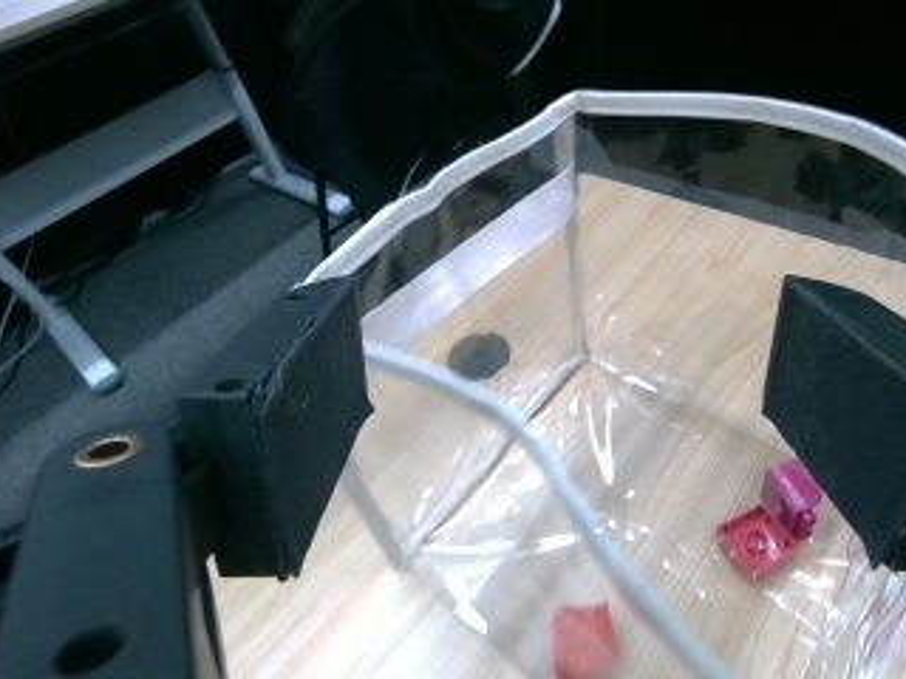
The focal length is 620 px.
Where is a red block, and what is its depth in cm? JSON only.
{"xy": [584, 635], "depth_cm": 31.2}
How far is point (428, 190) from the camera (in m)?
0.274
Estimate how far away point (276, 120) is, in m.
1.998
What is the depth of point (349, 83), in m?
0.974
